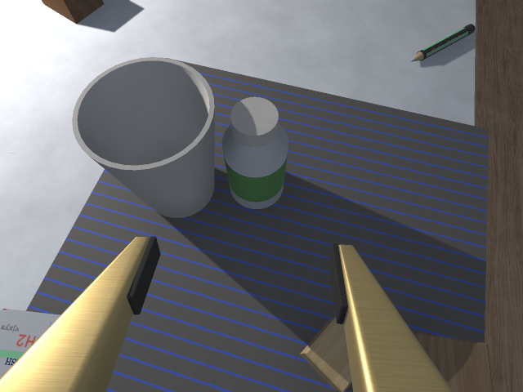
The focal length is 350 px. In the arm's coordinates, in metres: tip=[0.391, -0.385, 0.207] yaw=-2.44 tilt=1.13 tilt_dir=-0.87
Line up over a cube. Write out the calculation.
Cube: at (330, 355)
Spot straight below the gripper: (252, 302)
Error right in the image ≈ 0.050 m
Error up in the image ≈ -0.035 m
Image right, in the arm's axes = (cos(yaw), sin(yaw)) = (cos(-2.44), sin(-2.44)) = (-0.764, -0.645)
Image up, in the arm's axes = (-sin(yaw), cos(yaw)) = (0.645, -0.764)
Move = error right × image right + error up × image up = 0.050 × (-0.764, -0.645) + (-0.035) × (0.645, -0.764) = (-0.061, -0.006) m
New position = tip + move = (0.391, -0.385) + (-0.061, -0.006) = (0.330, -0.391) m
Distance to move = √((-0.061)² + (-0.006)²) = 0.061 m
Lined up to begin with (within 0.02 m)? 0.061 ≥ 0.02, so no
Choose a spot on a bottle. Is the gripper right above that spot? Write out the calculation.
Bottle: at (255, 153)
Spot straight below the gripper: (252, 302)
Error right in the image ≈ -0.001 m
Error up in the image ≈ 0.082 m
Image right, in the arm's axes = (cos(yaw), sin(yaw)) = (cos(-2.44), sin(-2.44)) = (-0.764, -0.645)
Image up, in the arm's axes = (-sin(yaw), cos(yaw)) = (0.645, -0.764)
Move = error right × image right + error up × image up = -0.001 × (-0.764, -0.645) + 0.082 × (0.645, -0.764) = (0.054, -0.062) m
New position = tip + move = (0.391, -0.385) + (0.054, -0.062) = (0.445, -0.447) m
Distance to move = √(0.054² + (-0.062)²) = 0.082 m
Lined up (within 0.02 m)? 0.082 ≥ 0.02, so no
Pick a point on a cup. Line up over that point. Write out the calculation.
Cup: at (152, 130)
Spot straight below the gripper: (252, 302)
Error right in the image ≈ -0.084 m
Error up in the image ≈ 0.121 m
Image right, in the arm's axes = (cos(yaw), sin(yaw)) = (cos(-2.44), sin(-2.44)) = (-0.764, -0.645)
Image up, in the arm's axes = (-sin(yaw), cos(yaw)) = (0.645, -0.764)
Move = error right × image right + error up × image up = -0.084 × (-0.764, -0.645) + 0.121 × (0.645, -0.764) = (0.142, -0.038) m
New position = tip + move = (0.391, -0.385) + (0.142, -0.038) = (0.533, -0.423) m
Distance to move = √(0.142² + (-0.038)²) = 0.147 m
Lined up to begin with (within 0.02 m)? 0.147 ≥ 0.02, so no
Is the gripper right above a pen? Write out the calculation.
Pen: at (444, 42)
Spot straight below the gripper: (252, 302)
Error right in the image ≈ 0.185 m
Error up in the image ≈ 0.267 m
Image right, in the arm's axes = (cos(yaw), sin(yaw)) = (cos(-2.44), sin(-2.44)) = (-0.764, -0.645)
Image up, in the arm's axes = (-sin(yaw), cos(yaw)) = (0.645, -0.764)
Move = error right × image right + error up × image up = 0.185 × (-0.764, -0.645) + 0.267 × (0.645, -0.764) = (0.031, -0.323) m
New position = tip + move = (0.391, -0.385) + (0.031, -0.323) = (0.422, -0.708) m
Distance to move = √(0.031² + (-0.323)²) = 0.324 m
Lined up (within 0.02 m)? 0.324 ≥ 0.02, so no
